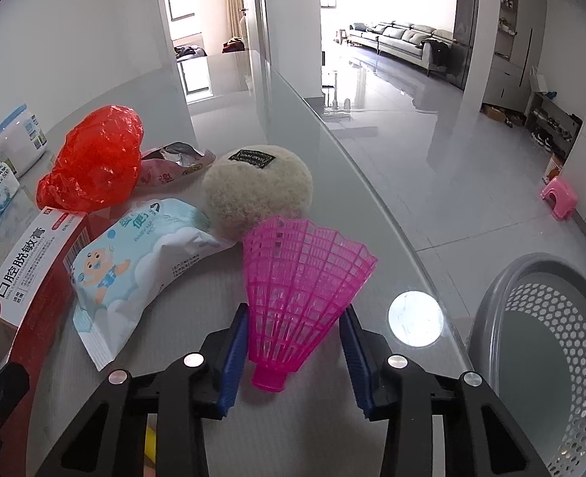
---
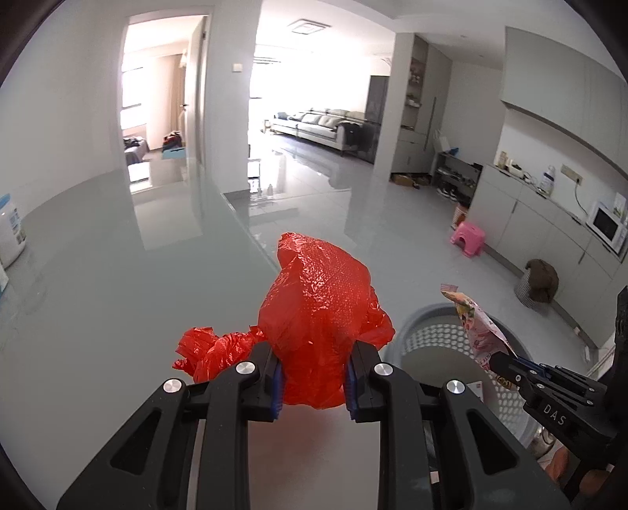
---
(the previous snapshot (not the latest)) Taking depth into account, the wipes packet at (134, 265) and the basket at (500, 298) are 9.5 inches apart.
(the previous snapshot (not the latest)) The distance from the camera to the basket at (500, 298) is 5.8 inches.
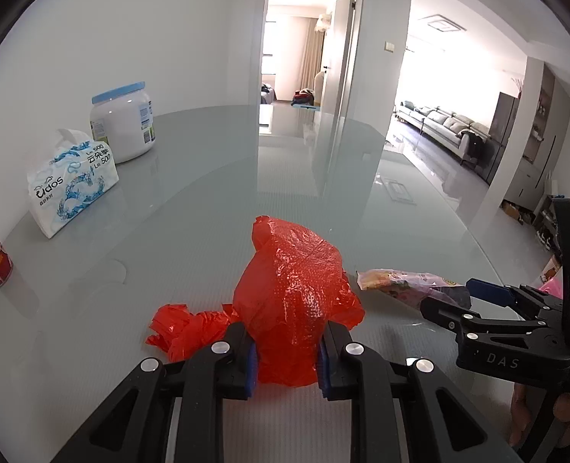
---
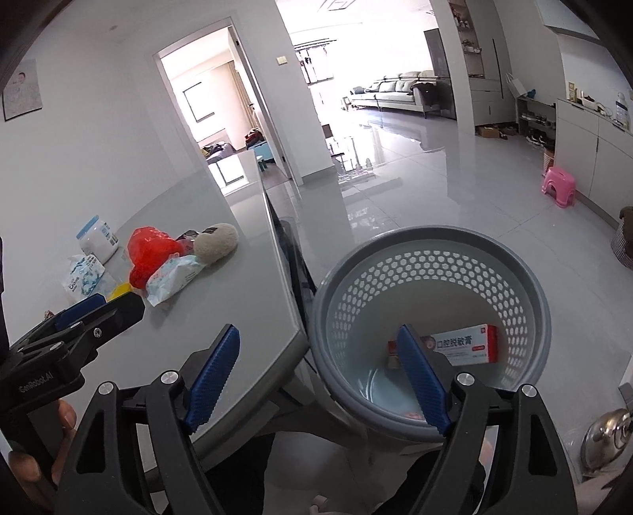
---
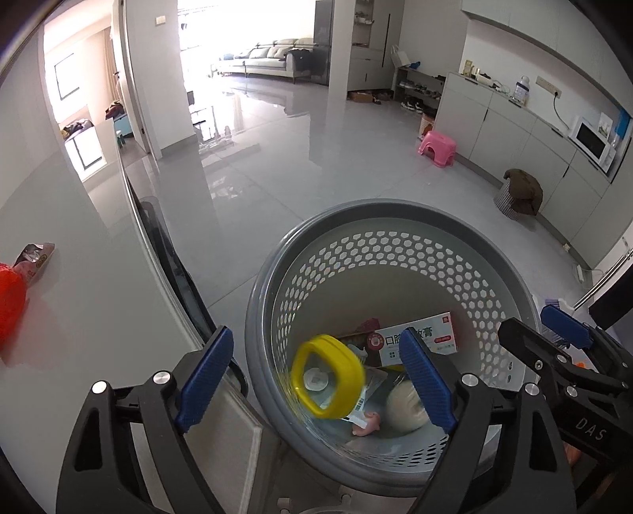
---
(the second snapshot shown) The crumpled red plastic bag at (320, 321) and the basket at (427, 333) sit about 12.8 inches from each other.
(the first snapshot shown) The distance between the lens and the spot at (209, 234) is 5.7 inches.
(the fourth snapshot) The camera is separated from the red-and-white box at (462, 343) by 11.3 inches.
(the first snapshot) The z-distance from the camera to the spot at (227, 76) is 18.7 inches.
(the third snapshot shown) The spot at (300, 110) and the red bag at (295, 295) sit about 35.3 inches from each other.
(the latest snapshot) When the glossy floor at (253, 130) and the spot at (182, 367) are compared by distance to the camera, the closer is the spot at (182, 367).
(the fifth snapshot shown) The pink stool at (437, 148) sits 67.0 inches from the camera.
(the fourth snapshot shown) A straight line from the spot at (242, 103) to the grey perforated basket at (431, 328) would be 251.4 inches long.
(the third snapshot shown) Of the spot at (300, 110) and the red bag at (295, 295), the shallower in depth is the red bag at (295, 295).
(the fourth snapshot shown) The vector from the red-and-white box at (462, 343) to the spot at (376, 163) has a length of 96.1 inches.
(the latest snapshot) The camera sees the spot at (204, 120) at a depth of 90.0 inches.
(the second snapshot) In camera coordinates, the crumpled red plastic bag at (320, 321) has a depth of 3.8 inches.
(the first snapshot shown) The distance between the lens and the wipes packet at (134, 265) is 4.3 inches.
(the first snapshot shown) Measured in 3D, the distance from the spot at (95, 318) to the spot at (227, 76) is 21.6 inches.
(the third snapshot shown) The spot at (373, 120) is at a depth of 74.1 inches.
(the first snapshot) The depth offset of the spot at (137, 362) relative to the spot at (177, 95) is -12.1 inches.
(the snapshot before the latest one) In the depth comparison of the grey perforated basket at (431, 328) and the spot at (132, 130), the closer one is the grey perforated basket at (431, 328).
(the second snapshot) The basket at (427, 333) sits 13.8 inches from the camera.
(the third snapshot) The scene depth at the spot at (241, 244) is 9.4 inches.
